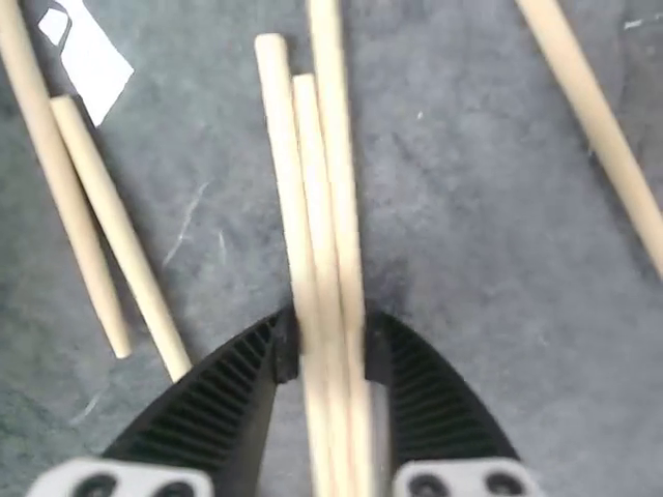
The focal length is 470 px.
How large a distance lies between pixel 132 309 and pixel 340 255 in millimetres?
52

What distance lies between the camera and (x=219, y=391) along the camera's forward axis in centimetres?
9.3

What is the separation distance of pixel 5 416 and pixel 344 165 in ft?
0.376

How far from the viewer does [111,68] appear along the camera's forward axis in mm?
88

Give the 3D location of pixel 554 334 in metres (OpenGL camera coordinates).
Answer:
(0.052, -0.021, -0.115)

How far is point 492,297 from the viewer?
0.362 ft

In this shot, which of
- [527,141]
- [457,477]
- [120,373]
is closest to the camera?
[457,477]

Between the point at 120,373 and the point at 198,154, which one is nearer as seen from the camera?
the point at 198,154

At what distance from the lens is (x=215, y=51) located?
0.087 metres

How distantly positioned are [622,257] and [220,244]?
9.1 cm

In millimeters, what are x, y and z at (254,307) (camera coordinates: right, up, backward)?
(-21, -14, -111)

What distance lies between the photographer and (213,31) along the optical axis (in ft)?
0.281

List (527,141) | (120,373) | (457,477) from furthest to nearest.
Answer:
(120,373)
(527,141)
(457,477)

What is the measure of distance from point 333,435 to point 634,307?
0.081 metres

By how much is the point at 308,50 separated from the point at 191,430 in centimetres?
7.3

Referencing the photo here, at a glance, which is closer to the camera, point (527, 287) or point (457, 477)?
point (457, 477)

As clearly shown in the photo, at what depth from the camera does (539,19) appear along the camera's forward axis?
0.084 m

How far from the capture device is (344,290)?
107mm

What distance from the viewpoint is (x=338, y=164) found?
0.095 m

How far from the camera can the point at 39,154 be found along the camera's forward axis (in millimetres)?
93

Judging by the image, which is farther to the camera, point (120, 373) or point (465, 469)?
point (120, 373)

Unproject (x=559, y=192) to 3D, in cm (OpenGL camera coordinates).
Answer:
(4.6, 1.2, -9.9)
